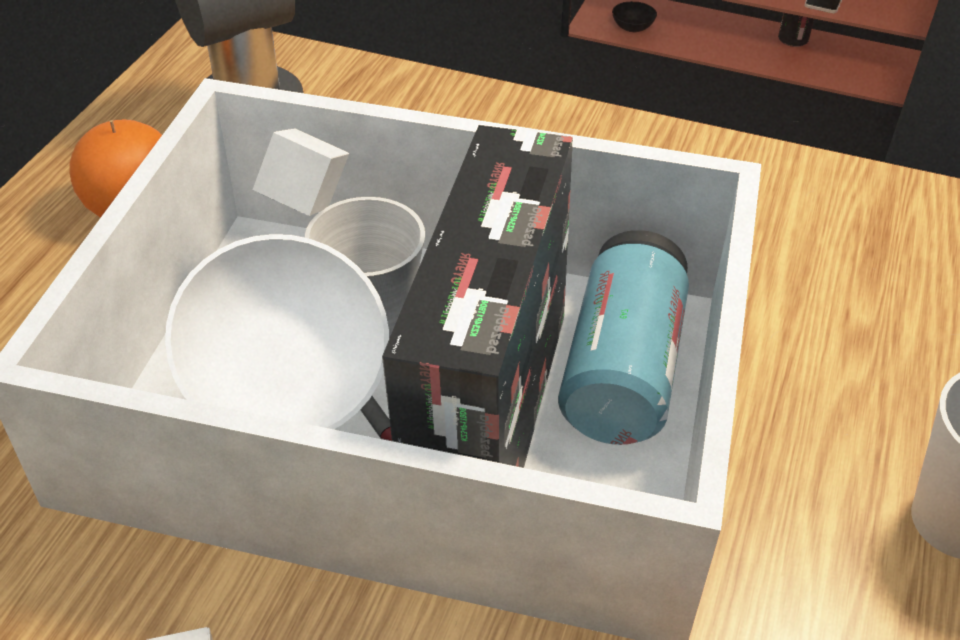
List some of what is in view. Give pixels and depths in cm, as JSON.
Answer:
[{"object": "box", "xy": [486, 303], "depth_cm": 59.1}, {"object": "cube", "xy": [300, 171], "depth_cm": 74.0}]

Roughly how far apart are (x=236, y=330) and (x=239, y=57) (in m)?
0.298

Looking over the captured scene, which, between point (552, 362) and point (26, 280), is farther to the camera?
point (26, 280)

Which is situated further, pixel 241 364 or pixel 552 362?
pixel 552 362

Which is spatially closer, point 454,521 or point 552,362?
point 454,521

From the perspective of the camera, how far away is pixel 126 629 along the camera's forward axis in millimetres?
637

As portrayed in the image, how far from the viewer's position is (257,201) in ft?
2.855

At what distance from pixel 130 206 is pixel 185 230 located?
0.284 ft

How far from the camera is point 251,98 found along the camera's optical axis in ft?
2.625

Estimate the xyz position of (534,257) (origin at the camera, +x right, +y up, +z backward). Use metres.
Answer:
(0.030, 0.034, -0.616)

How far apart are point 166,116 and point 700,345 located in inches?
20.14

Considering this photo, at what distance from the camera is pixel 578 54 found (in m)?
2.684

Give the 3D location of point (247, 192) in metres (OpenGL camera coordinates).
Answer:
(-0.180, 0.099, -0.866)

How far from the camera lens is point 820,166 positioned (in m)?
0.946

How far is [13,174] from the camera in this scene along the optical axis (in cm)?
233.6

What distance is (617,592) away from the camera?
23.88 inches

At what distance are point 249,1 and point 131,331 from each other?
0.936 feet

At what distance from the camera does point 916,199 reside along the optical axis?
3.007 feet
